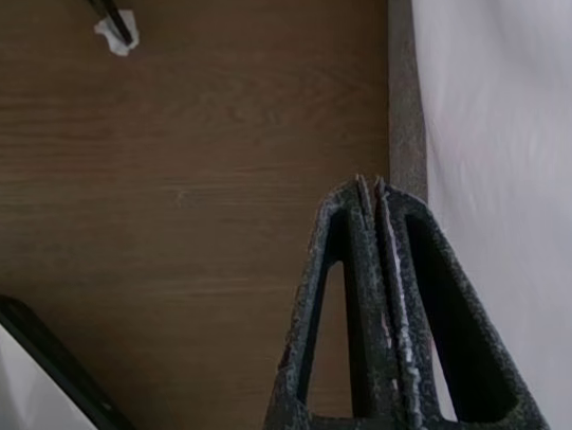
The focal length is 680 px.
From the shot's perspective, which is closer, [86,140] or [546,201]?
[546,201]

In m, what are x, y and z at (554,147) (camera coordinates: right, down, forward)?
(0.109, -0.027, 0.274)

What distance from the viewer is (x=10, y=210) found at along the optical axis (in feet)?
2.48

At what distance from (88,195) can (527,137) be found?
0.56 m

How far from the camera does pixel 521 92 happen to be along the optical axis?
306 millimetres

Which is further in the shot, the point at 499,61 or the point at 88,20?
the point at 88,20

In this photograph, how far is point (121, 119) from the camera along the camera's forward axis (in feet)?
2.50

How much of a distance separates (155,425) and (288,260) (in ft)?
0.76

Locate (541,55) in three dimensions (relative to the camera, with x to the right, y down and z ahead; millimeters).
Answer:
(108, -67, 285)

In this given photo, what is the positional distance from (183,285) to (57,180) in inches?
7.08

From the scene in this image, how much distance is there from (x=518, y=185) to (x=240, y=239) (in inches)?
18.99

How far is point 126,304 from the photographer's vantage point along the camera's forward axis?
754 millimetres

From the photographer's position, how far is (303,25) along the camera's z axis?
0.77 meters

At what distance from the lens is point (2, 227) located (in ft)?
2.48

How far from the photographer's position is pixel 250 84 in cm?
76.6

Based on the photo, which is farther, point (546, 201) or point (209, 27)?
point (209, 27)

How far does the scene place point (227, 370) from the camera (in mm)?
759

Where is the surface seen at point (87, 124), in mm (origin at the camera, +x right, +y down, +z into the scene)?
(-219, -100, 761)

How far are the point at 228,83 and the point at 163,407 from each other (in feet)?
1.20

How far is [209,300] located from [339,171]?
204 mm

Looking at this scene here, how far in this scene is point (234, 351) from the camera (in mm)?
760
